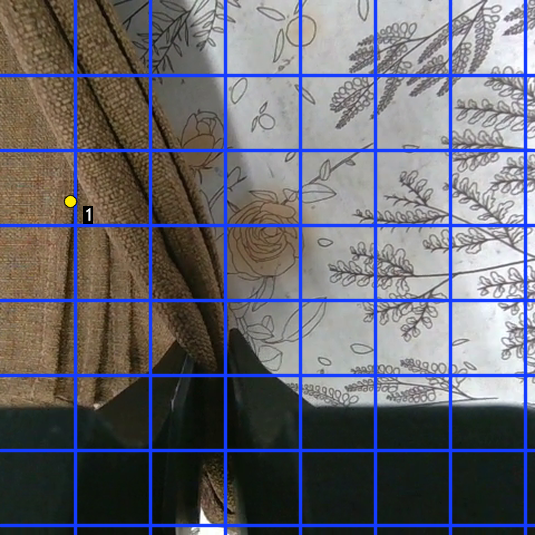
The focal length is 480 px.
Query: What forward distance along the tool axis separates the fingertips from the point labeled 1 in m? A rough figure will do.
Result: 0.05
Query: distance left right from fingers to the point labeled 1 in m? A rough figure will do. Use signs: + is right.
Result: -0.05
